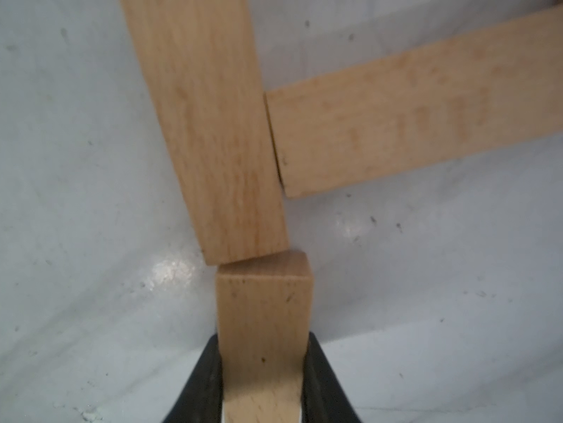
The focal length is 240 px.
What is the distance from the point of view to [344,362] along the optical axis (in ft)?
0.34

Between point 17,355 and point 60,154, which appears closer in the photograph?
point 60,154

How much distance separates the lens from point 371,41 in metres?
0.06

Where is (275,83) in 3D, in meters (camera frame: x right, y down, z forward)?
(-0.002, -0.032, 0.063)

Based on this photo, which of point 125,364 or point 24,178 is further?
point 125,364

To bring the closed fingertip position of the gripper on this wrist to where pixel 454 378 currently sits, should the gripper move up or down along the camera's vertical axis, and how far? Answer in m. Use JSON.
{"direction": "down", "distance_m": 0.019}

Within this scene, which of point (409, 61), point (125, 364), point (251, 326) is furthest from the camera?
point (125, 364)

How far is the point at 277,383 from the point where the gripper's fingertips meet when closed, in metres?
0.01

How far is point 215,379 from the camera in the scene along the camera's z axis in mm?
72

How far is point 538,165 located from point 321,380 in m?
0.09

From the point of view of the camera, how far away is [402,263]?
88 millimetres

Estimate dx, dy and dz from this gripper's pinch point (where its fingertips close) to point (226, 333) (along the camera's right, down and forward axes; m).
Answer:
(-0.010, -0.014, -0.021)

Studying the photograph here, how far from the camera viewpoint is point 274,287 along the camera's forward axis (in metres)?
0.07

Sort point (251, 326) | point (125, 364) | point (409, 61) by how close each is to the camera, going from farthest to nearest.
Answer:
1. point (125, 364)
2. point (251, 326)
3. point (409, 61)

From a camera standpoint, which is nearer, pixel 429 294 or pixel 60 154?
pixel 60 154

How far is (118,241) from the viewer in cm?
7.5

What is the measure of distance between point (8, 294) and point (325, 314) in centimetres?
11.7

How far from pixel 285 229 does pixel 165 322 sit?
0.06m

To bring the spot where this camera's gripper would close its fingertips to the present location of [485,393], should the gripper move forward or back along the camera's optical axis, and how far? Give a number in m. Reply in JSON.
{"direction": "forward", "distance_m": 0.023}

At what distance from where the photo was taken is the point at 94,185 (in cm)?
6.8

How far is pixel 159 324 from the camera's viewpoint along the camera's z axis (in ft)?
0.29

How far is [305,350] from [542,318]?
0.325ft

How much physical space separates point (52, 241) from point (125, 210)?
0.093 ft

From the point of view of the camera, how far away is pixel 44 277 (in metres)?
0.08

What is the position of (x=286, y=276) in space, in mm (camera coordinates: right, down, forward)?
(1, 18, 70)

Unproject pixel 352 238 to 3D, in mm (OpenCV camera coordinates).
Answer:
(24, 8, 82)

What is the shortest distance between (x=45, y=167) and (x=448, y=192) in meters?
0.12
